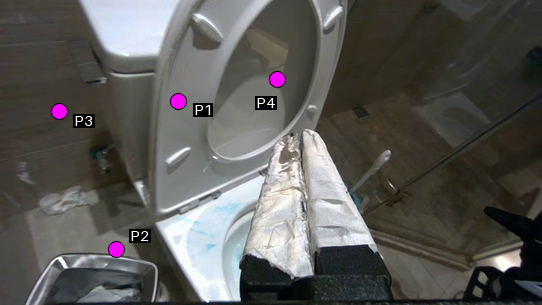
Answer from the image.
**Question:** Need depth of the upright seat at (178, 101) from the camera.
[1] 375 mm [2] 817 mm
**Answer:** [1] 375 mm

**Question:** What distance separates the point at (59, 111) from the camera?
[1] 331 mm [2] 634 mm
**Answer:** [2] 634 mm

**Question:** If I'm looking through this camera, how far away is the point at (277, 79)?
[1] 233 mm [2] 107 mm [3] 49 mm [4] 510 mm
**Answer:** [4] 510 mm

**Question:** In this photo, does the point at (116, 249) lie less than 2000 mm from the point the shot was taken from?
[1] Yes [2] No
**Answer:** [1] Yes

